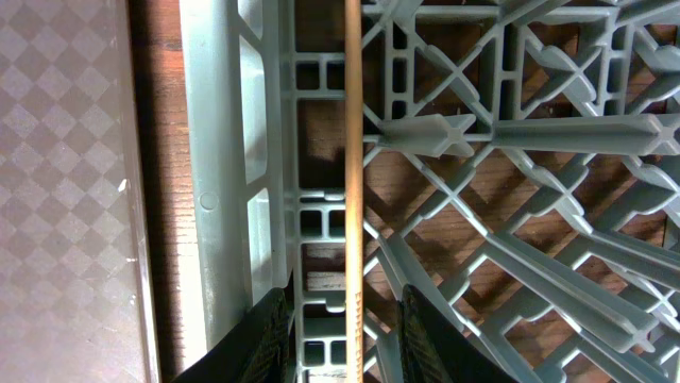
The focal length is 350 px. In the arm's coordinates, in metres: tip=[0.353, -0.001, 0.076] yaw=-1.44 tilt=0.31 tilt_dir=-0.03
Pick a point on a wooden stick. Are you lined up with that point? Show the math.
Wooden stick: at (357, 211)
Spot straight below the gripper: (329, 246)
Error right in the picture ≈ 0.011 m
Error up in the picture ≈ 0.018 m
Picture right, in the arm's axes = (cos(yaw), sin(yaw)) = (cos(-1.44), sin(-1.44)) = (0.130, -0.991)
Picture up, in the arm's axes = (-sin(yaw), cos(yaw)) = (0.991, 0.130)
Move = error right · picture right + error up · picture up = 0.011 · (0.130, -0.991) + 0.018 · (0.991, 0.130) = (0.019, -0.009) m
Goal = tip + move = (0.353, -0.001) + (0.019, -0.009) = (0.372, -0.010) m
Distance to move = √(0.019² + (-0.009)²) = 0.021 m
Lined up (within 0.02 m)? 0.021 ≥ 0.02, so no
